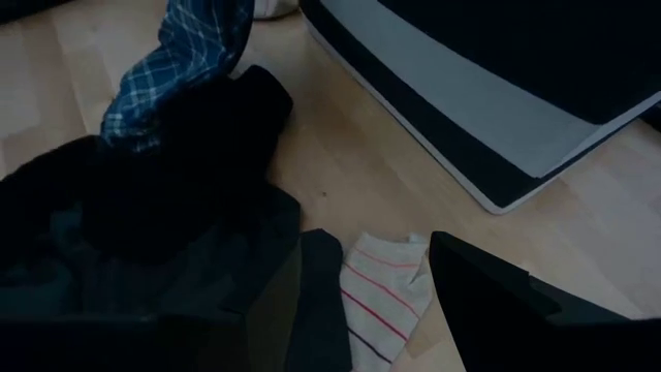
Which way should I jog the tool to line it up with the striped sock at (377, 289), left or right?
Right.
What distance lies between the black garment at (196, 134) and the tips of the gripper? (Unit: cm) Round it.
23 cm.
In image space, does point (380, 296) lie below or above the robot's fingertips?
Below.
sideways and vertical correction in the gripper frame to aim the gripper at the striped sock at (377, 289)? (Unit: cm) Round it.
Right 3 cm, down 12 cm.
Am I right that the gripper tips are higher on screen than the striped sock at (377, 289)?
Yes.
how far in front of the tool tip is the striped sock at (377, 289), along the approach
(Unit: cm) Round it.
13 cm.
